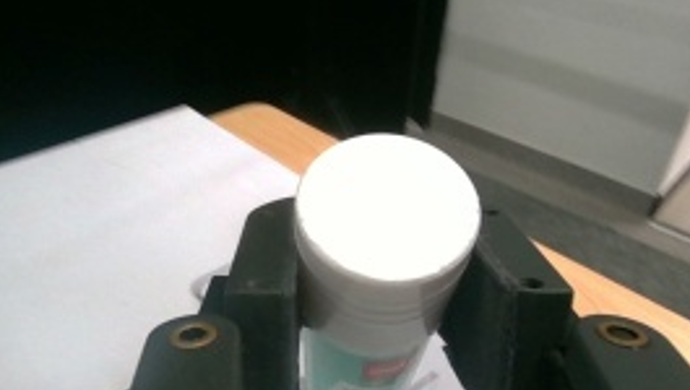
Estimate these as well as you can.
The white cap near 386,206 lies at roughly 8.5 cm from the camera.
Comparing how far point 647,219 and point 313,214 are from the camera, the farther is point 647,219.
Of point 154,318 and point 313,305, the one sitting further away is point 154,318.
A straight line from point 222,45 to point 313,214 would be 110.6 cm long.
The Euclidean distance from the white cap near 386,206 to point 251,302 measures 2.5 cm.
Relative to the camera, point 222,45 sits at a depth of 112.1 cm.
